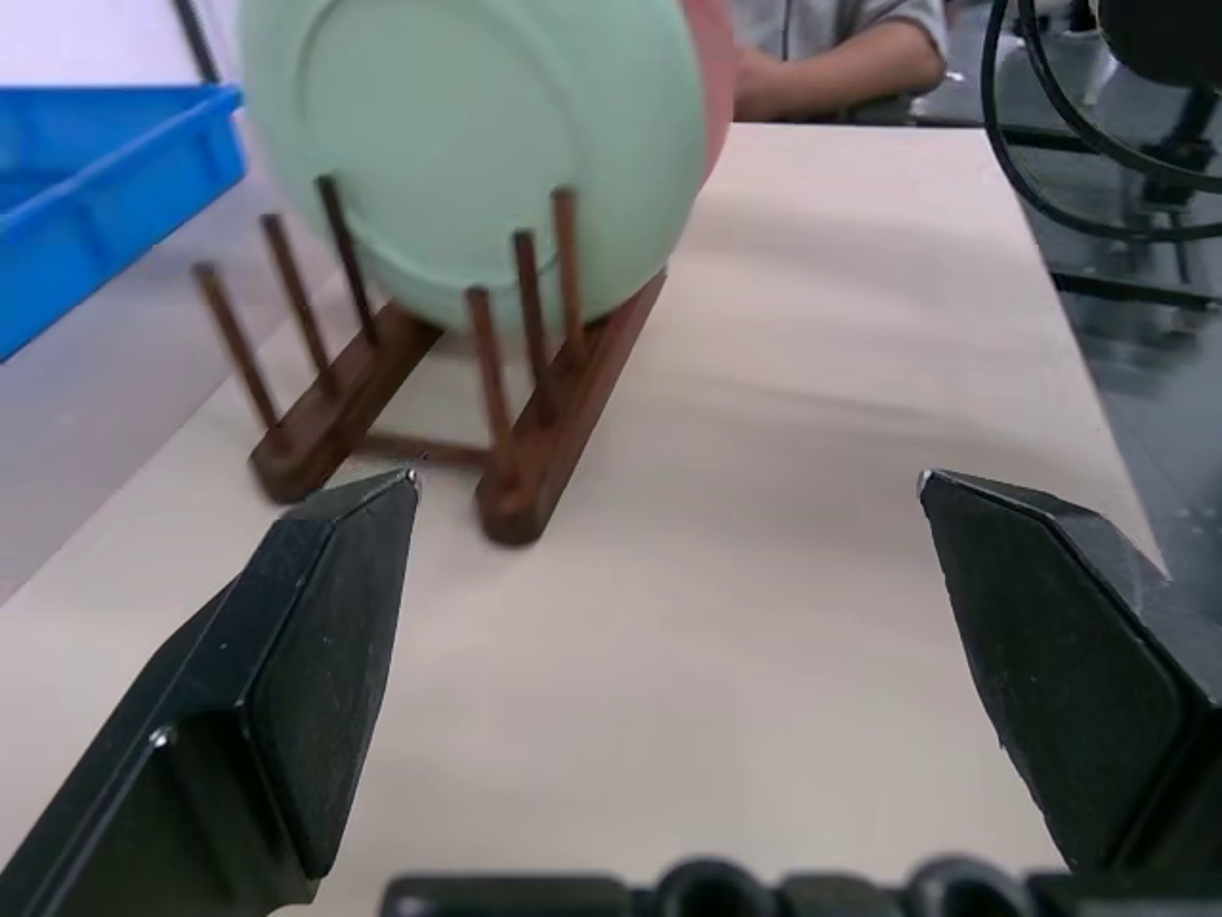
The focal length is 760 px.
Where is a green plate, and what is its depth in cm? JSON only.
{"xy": [447, 113], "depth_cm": 27.3}
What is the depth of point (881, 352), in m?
0.351
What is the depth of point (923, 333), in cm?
36.2
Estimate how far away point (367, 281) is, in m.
0.341
